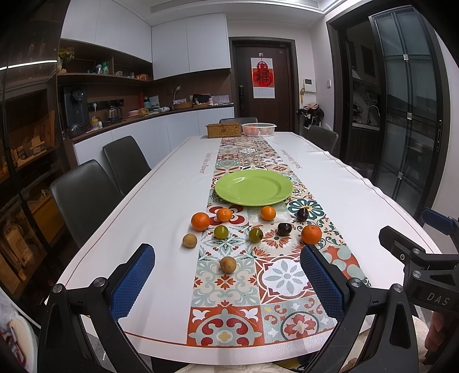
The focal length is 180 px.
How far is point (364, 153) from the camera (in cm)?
188.2
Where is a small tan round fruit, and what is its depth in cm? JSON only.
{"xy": [227, 263], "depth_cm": 25.7}
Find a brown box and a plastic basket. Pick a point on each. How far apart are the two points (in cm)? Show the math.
Brown box: at (220, 130), depth ≈ 124.2 cm
Plastic basket: at (252, 130), depth ≈ 120.9 cm
Gap across the image ≈ 23.1 cm
Depth gap = 124.2 - 120.9 = 3.3 cm
Straight-line distance = √(gap across the image² + depth gap²) = √(23.1² + 3.3²) = 23.3 cm
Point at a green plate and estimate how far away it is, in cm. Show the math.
Position in the image: (246, 187)
Edge pixels: (215, 187), (292, 187)
Apparent span = 292 - 215 = 77 px
True span ≈ 21.6 cm
Distance = focal length · true span / apparent span = 180 · 21.6 / 77 = 50.5 cm
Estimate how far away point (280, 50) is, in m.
1.928
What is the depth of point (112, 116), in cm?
137.7
